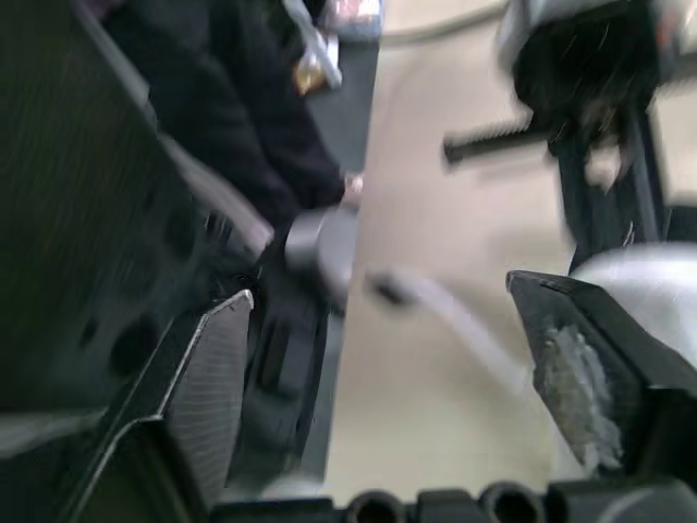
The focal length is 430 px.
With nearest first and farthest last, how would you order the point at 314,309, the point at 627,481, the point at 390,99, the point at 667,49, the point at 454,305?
the point at 627,481, the point at 667,49, the point at 454,305, the point at 390,99, the point at 314,309

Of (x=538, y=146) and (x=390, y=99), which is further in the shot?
(x=390, y=99)

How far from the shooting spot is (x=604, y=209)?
5.52 inches

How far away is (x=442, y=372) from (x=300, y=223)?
246 mm

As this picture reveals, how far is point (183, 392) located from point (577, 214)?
0.444 feet

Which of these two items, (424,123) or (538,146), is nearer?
(538,146)

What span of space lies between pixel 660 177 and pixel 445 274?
0.10 metres

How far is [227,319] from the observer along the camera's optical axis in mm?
90

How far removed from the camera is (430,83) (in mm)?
274

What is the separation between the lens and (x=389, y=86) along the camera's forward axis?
289mm

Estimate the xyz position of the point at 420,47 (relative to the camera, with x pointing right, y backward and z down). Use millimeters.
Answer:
(50, -293, -150)

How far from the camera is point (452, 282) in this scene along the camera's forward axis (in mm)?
208

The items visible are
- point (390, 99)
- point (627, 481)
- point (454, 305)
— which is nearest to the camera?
point (627, 481)

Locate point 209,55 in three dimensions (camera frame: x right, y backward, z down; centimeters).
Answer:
(-19.8, -59.8, -29.6)

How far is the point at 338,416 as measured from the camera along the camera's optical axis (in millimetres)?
204

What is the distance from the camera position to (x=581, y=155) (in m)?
0.15

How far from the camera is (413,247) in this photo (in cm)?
22.5

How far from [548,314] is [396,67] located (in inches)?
10.11

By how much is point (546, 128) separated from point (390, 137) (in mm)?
123

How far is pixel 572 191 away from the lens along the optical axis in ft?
0.48

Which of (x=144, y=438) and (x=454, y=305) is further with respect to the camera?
(x=454, y=305)

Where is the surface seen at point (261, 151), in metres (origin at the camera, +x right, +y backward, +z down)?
(-0.155, -0.754, -0.198)

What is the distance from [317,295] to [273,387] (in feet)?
0.35
